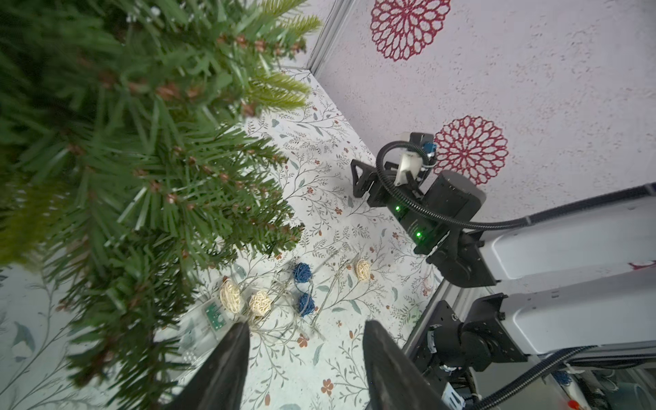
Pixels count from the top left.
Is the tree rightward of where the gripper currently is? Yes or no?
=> no
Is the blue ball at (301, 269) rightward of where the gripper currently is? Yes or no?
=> no
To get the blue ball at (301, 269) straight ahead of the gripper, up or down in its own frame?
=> down
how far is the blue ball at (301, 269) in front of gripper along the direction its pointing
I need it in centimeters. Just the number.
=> 22.0
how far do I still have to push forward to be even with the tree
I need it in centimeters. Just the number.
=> 2.5
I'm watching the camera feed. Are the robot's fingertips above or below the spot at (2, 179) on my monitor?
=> below
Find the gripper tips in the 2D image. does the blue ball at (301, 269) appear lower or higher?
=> higher
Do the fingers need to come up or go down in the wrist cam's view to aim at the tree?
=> up
